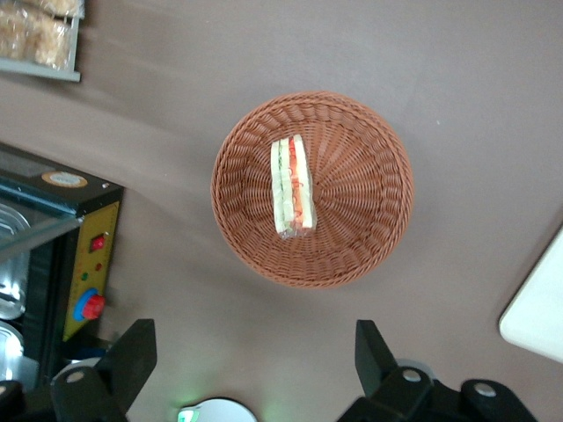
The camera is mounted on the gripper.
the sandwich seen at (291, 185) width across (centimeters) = 5
